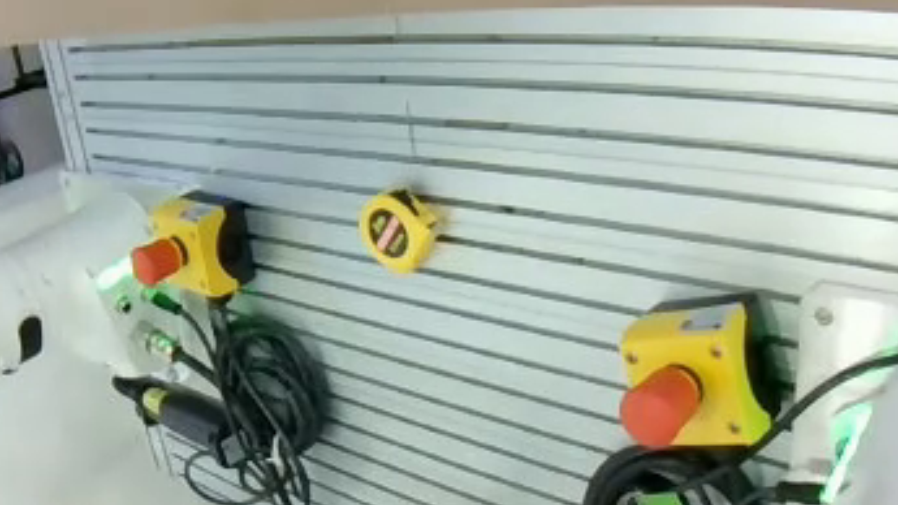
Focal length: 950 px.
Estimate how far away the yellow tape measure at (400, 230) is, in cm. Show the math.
Physical span ≈ 6.0 cm
Endpoints: (371, 201), (426, 256)
Apparent span = √((426 − 371)² + (256 − 201)²) = 78 px
Depth = focal length × physical span / apparent span = 950 × 6.0 / 78 = 73.1 cm
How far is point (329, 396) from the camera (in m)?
0.89
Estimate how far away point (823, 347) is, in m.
0.51
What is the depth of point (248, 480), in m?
1.03
